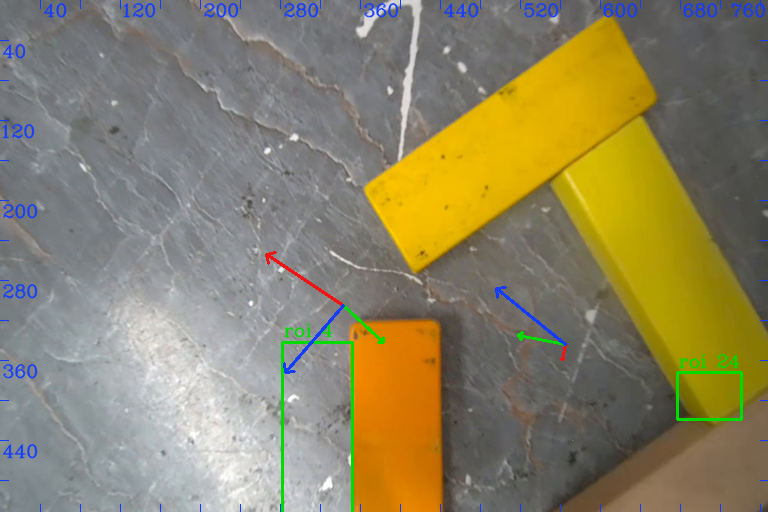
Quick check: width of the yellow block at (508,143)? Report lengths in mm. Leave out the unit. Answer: 29
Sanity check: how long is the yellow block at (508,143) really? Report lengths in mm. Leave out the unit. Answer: 89
